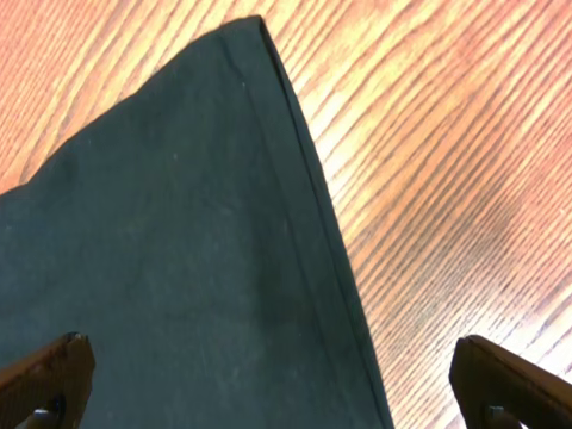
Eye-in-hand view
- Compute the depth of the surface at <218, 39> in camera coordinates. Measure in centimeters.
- Maybe 21.1 cm.
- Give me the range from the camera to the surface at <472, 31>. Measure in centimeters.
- Close to 19.5 cm.
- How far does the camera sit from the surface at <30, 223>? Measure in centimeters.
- It's 22.8 cm away.
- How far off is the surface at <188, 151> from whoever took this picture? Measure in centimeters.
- About 21.3 cm.
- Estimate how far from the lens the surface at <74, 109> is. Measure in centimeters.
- It's roughly 22.5 cm from the lens.
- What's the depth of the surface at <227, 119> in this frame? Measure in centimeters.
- Around 21.2 cm.
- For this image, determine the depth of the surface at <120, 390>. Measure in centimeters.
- Close to 22.7 cm.
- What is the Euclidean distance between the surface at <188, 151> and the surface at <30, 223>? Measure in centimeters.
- Looks like 11.0 cm.
